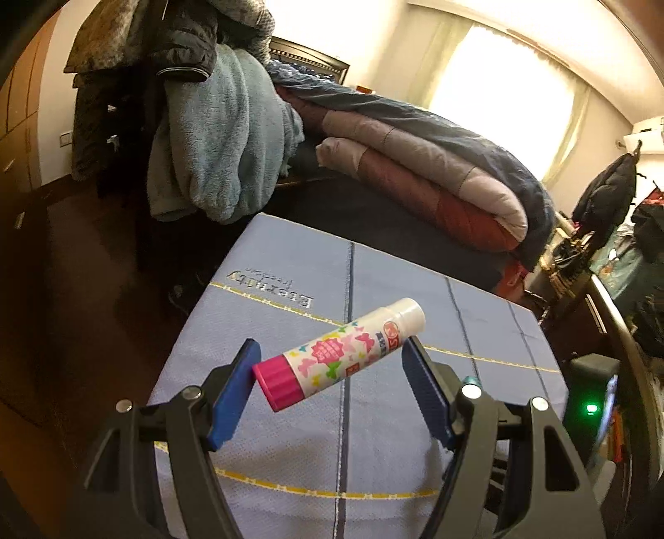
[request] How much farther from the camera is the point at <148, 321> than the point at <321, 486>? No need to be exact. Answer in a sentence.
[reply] Along the viewing axis, the point at <148, 321> lies beyond the point at <321, 486> by 63 centimeters.
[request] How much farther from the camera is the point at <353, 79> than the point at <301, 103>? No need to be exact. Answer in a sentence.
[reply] Along the viewing axis, the point at <353, 79> lies beyond the point at <301, 103> by 172 centimeters.
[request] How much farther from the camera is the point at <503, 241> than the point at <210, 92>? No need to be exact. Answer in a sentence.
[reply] Along the viewing axis, the point at <503, 241> lies beyond the point at <210, 92> by 15 centimeters.
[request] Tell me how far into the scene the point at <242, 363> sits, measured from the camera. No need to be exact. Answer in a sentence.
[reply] The distance between the camera and the point at <242, 363> comes out to 9 centimeters.
